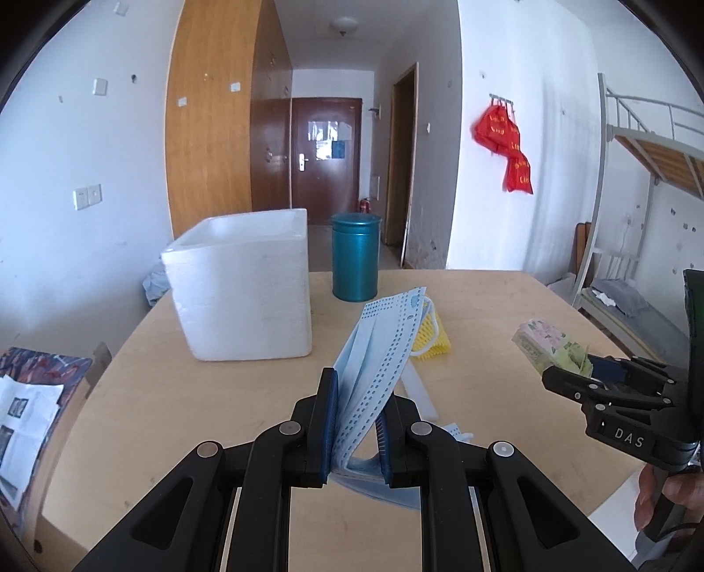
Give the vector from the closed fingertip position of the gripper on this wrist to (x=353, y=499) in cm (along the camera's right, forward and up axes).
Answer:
(0.0, 5.8, -12.9)

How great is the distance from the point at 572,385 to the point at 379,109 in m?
3.893

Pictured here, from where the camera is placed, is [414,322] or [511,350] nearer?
[414,322]

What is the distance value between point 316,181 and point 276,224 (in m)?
3.782

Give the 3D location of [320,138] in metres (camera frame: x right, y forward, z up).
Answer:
(-0.489, 3.414, 2.462)

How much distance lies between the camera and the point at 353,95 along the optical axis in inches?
122.80

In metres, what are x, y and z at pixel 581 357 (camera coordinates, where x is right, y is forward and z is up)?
(0.181, 0.156, -0.040)

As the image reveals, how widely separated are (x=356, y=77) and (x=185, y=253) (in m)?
4.328

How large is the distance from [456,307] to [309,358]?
11.38 inches

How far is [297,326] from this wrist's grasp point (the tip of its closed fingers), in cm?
20.4

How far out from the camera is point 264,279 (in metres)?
0.285

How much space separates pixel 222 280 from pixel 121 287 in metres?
1.202

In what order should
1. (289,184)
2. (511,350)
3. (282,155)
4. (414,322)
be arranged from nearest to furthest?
(414,322) < (511,350) < (282,155) < (289,184)

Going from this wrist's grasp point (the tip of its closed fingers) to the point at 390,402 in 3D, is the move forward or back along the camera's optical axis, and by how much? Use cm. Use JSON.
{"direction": "back", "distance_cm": 3.9}

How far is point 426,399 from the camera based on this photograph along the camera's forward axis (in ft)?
0.945

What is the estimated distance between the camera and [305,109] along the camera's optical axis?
123.78 inches

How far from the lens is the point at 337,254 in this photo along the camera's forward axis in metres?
0.460

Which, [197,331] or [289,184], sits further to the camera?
[289,184]

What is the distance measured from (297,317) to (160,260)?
153.0cm

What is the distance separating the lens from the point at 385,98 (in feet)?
8.702

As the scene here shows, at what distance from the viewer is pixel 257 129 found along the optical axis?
4.753 ft

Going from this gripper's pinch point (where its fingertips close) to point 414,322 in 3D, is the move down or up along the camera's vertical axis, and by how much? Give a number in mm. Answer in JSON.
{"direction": "up", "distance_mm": 28}

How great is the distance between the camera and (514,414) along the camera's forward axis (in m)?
0.261

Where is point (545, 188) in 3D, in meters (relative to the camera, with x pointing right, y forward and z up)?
(1.463, 1.544, 0.898)

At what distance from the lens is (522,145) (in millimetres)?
1364

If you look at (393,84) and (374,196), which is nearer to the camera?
(393,84)

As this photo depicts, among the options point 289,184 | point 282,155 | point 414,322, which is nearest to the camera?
point 414,322
